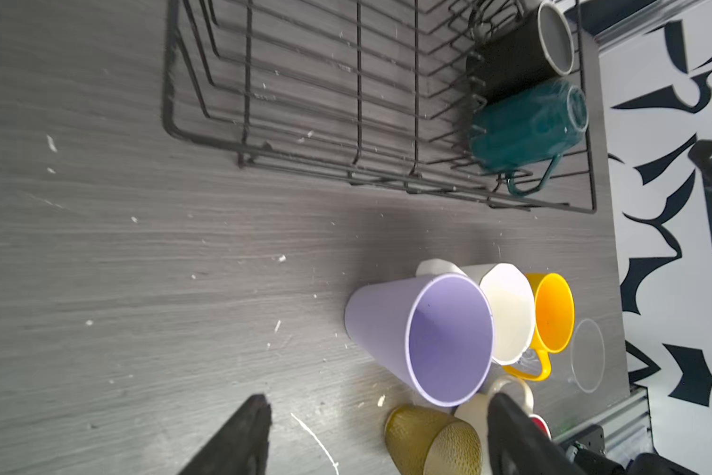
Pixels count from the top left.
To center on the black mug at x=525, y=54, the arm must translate right.
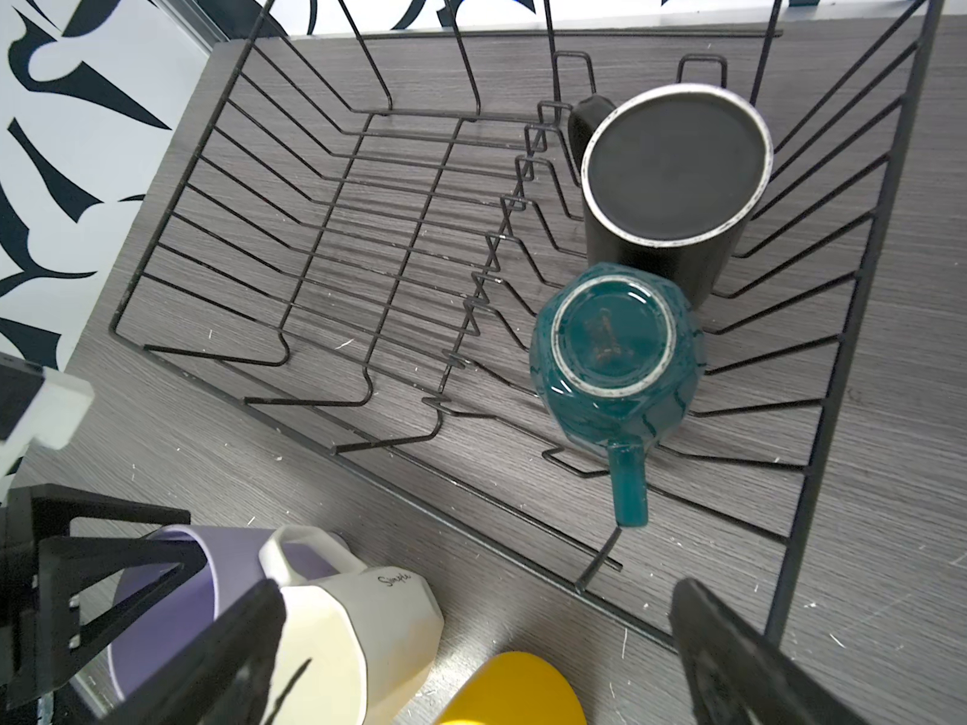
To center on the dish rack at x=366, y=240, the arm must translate left.
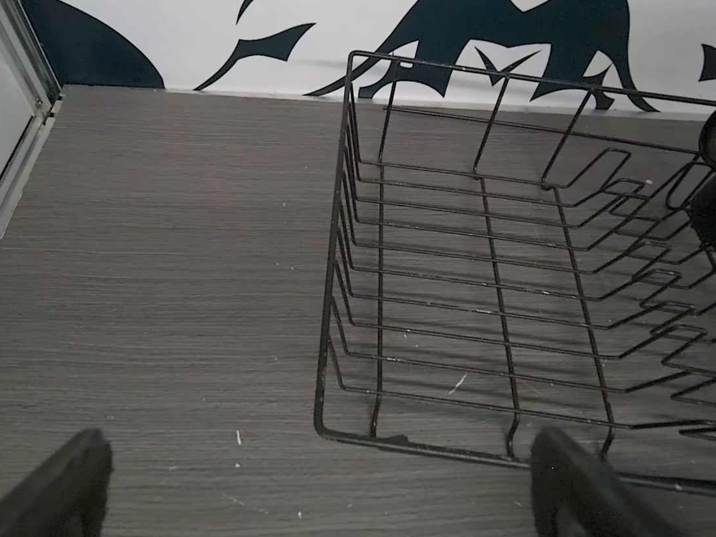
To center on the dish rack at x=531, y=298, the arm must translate right.
